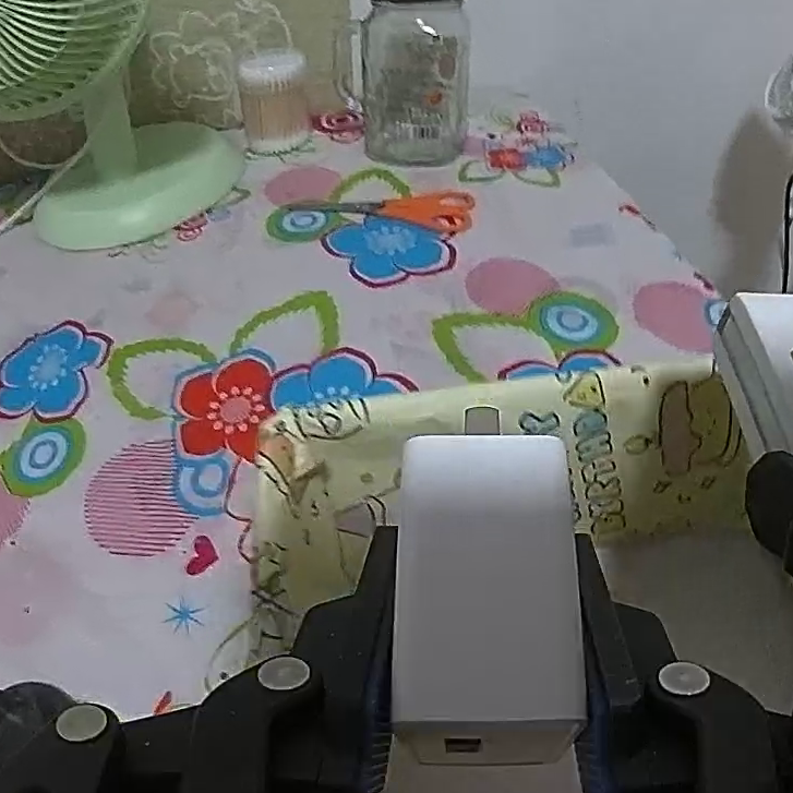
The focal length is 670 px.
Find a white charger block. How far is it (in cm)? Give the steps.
Position in the image: (489, 624)
Edges: (395, 599), (578, 599)
Apparent span = 578 - 395 = 183 px
Real span ≈ 2.4 cm
Depth = focal length × real span / apparent span = 670 × 2.4 / 183 = 8.8 cm
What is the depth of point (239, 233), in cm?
41.6
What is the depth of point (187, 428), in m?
0.30
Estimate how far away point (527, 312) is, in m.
0.37
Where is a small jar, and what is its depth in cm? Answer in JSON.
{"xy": [271, 83], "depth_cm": 46.4}
